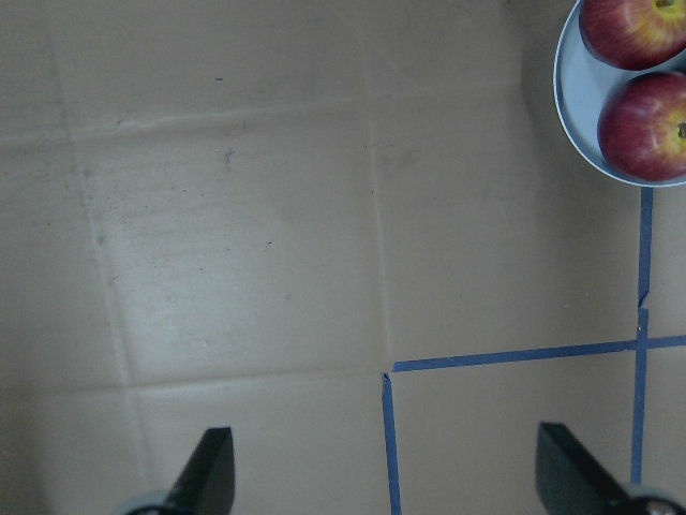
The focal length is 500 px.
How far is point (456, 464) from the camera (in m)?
0.488
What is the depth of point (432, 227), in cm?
43.5
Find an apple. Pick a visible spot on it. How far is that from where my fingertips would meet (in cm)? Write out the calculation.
Where the fingertips would meet: pixel (382, 438), depth: about 16.0 cm
Apple: pixel (641, 123), depth: about 34.9 cm
Forward = object depth - fingertip depth = 34.9 - 16.0 = 18.9 cm
Right of the fingertips: about 19.7 cm
Down from the fingertips: about -15.3 cm
Straight-line distance = sqrt(forward^2 + right^2 + down^2) = sqrt(18.9^2 + 19.7^2 + (-15.3)^2) = 31.3 cm
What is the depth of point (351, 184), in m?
0.427
